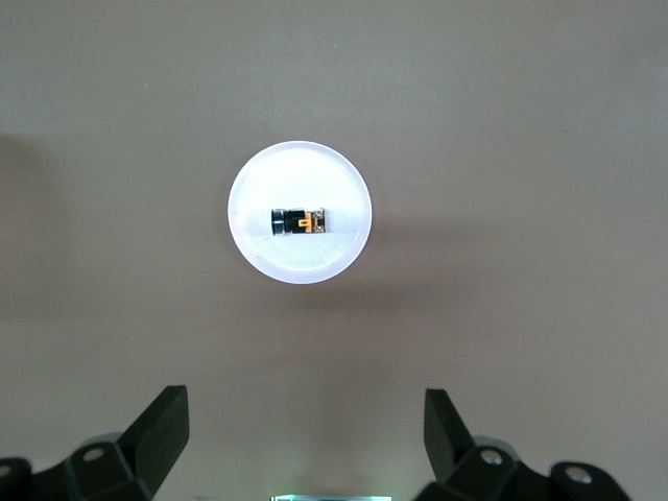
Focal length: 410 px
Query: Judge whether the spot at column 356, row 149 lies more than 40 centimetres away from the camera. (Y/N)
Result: Y
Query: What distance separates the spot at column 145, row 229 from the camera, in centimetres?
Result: Approximately 55 centimetres.
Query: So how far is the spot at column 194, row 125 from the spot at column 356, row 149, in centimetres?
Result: That's roughly 21 centimetres.
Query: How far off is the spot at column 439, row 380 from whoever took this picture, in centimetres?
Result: Somewhere near 59 centimetres.
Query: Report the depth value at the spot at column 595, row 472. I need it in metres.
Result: 0.10 metres.
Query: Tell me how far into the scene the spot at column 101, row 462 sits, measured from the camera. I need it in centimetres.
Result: 10 centimetres from the camera.
